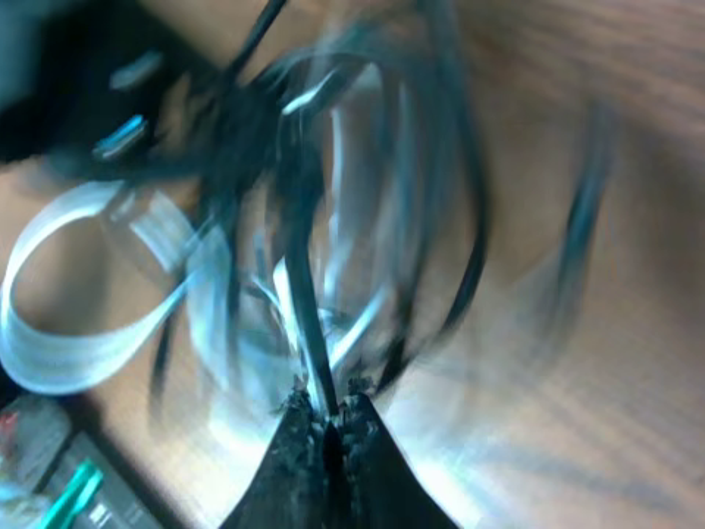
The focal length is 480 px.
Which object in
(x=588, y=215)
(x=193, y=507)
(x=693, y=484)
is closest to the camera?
(x=693, y=484)

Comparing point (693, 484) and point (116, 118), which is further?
point (693, 484)

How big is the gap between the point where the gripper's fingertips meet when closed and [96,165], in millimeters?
109

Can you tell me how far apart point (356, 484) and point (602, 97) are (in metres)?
0.317

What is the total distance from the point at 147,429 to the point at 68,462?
66 millimetres

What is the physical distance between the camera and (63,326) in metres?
0.420

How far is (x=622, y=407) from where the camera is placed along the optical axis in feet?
0.870

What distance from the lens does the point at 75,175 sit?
0.141 metres

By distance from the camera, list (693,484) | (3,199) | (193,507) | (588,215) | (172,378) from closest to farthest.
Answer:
(693,484)
(588,215)
(193,507)
(172,378)
(3,199)

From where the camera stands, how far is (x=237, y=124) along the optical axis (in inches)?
6.33

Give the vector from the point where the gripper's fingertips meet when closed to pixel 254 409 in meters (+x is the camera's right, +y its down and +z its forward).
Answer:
(-0.063, 0.069, 0.241)

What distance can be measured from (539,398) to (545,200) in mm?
119

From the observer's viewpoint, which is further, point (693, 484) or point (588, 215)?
point (588, 215)

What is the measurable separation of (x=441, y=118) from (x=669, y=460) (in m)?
0.242

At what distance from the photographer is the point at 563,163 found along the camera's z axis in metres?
0.304

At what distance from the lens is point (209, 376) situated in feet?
1.168

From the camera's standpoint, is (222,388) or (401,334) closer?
(401,334)

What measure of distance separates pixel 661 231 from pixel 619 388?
91 millimetres

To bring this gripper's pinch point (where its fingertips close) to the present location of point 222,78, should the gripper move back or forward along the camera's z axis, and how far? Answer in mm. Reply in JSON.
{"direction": "forward", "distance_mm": 61}

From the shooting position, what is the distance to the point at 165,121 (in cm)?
15.0

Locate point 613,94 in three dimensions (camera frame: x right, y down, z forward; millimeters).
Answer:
(161, -105, 304)

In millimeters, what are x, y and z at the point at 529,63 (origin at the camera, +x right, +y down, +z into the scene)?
(118, -135, 327)

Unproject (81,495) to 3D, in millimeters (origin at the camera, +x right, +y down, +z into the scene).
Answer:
(-202, 172, 339)

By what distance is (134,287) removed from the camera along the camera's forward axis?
40.2cm

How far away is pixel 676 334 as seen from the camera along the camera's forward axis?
0.265 m

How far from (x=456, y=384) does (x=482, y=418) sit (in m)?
0.024

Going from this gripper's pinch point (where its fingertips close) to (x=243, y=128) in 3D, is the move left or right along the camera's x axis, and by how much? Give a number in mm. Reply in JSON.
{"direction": "left", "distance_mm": 31}
